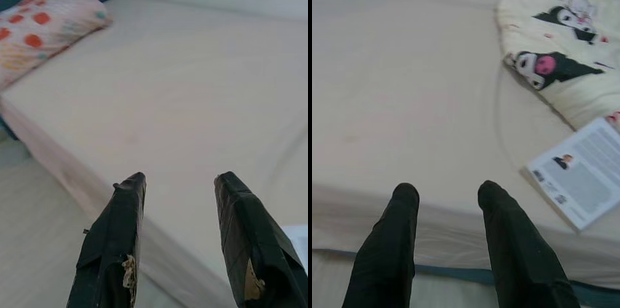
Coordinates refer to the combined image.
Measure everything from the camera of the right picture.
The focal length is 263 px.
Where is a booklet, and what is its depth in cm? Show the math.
Location: (587, 172)
Endpoints: (565, 140), (614, 206)
Size in pixels = sqrt((614 - 565)^2 + (206 - 140)^2) = 82 px
True size ≈ 13.9 cm
Distance from the camera = focal length * true size / size in pixels = 263 * 13.9 / 82 = 44.6 cm
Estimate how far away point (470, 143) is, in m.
0.529
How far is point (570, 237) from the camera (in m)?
0.422
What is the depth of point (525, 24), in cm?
76.1
